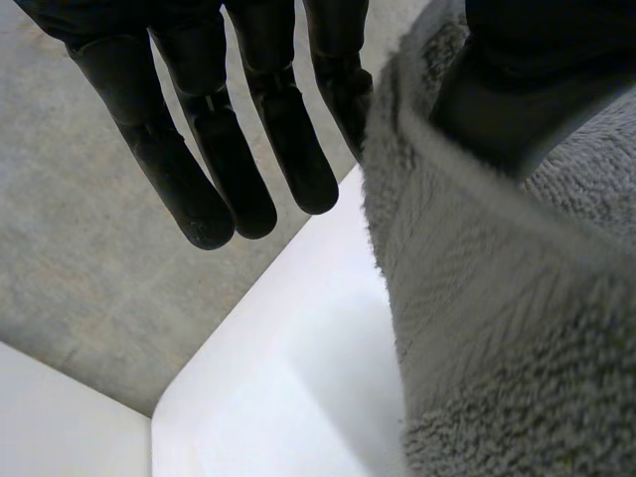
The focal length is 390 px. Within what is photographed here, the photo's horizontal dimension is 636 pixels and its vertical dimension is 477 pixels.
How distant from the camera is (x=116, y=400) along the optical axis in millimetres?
556

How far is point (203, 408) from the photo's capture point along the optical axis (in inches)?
18.40

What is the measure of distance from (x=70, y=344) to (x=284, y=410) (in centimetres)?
34.3

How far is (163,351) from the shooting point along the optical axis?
574 millimetres

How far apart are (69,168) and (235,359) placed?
0.32 meters

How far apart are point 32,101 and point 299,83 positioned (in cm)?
34.1

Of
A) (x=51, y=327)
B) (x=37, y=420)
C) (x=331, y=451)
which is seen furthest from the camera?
(x=51, y=327)

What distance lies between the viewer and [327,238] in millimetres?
540

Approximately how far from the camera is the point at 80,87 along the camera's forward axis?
0.47m

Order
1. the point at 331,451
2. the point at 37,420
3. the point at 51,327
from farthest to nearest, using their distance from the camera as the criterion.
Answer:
the point at 51,327 → the point at 37,420 → the point at 331,451

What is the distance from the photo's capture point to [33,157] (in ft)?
1.53

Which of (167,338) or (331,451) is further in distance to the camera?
(167,338)

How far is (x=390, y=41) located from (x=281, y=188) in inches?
11.72

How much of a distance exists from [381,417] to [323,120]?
1.478 feet

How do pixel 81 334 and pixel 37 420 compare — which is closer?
pixel 37 420

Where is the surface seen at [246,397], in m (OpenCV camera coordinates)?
(-0.078, 0.170, 0.422)

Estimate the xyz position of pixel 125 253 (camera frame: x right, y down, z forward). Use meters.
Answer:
(-0.263, 0.016, 0.529)

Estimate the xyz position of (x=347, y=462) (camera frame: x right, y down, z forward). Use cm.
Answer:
(2.1, 16.3, 28.5)

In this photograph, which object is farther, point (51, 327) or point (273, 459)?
point (51, 327)

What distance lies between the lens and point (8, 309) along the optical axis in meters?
0.49

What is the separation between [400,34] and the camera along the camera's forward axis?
62.5cm

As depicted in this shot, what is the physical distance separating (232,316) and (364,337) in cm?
28.2

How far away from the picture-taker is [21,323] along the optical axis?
1.625 feet
